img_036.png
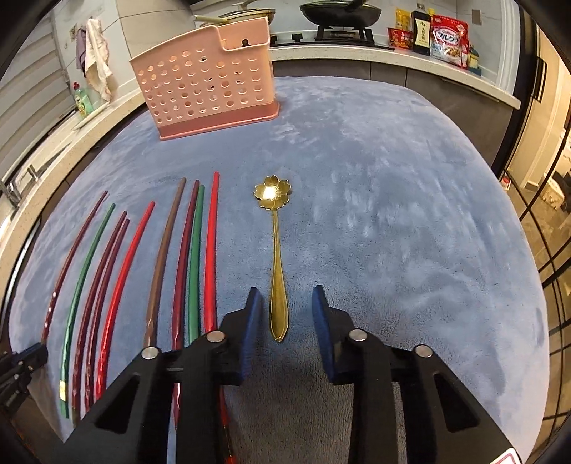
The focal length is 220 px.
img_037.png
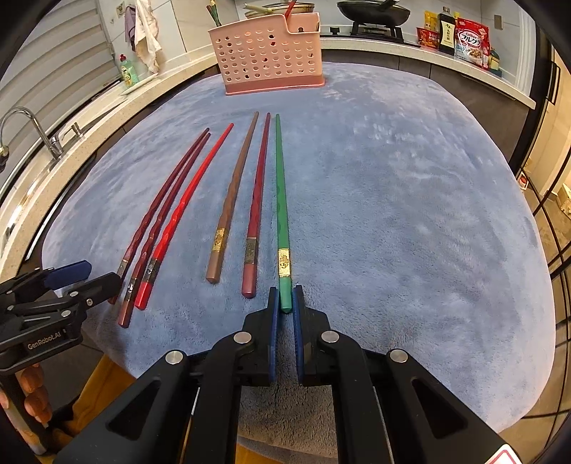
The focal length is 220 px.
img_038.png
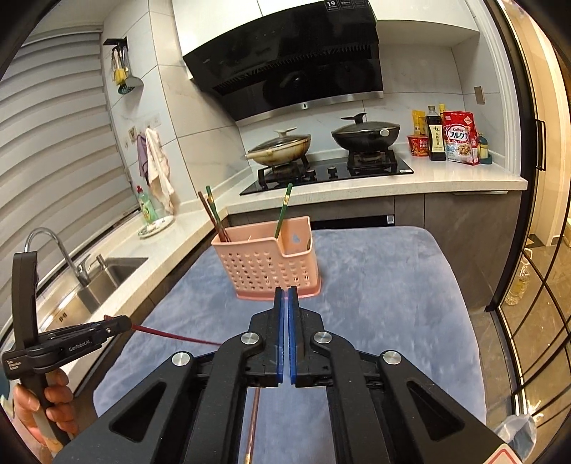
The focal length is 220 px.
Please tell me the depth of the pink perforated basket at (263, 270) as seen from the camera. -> ~41.5cm
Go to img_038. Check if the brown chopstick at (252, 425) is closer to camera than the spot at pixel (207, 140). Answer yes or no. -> Yes
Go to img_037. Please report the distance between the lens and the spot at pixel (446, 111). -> ~24.1cm
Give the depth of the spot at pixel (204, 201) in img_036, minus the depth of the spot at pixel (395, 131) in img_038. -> -59.4cm
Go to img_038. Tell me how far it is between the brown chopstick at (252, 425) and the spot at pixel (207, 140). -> ~115.8cm
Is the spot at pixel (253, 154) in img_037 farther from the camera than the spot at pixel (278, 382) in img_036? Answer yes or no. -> Yes
